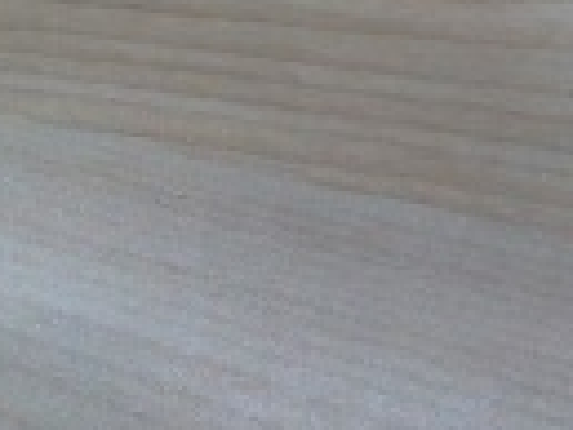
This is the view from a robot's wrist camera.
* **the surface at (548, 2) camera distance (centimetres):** 12.8
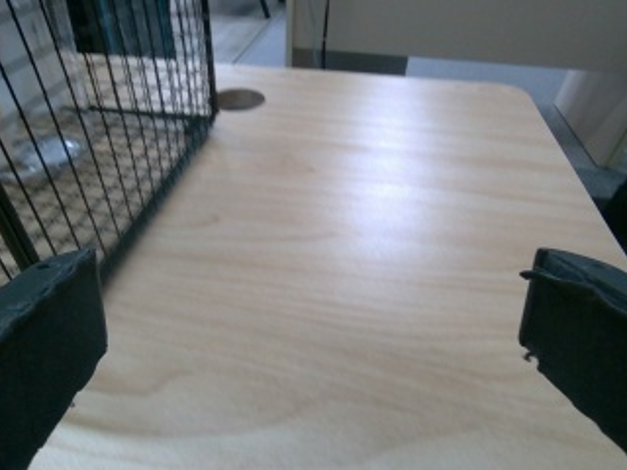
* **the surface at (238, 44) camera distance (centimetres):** 251.5
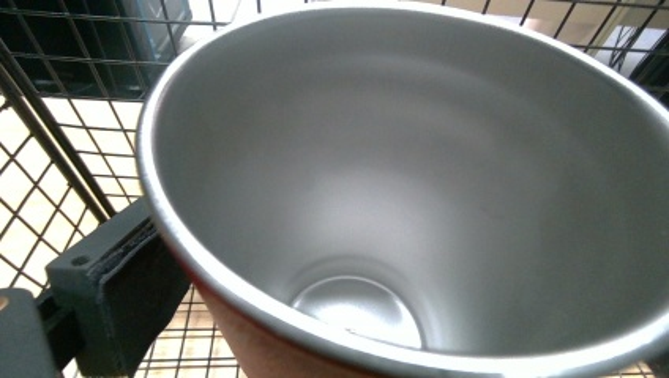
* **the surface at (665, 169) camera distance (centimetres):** 5.1
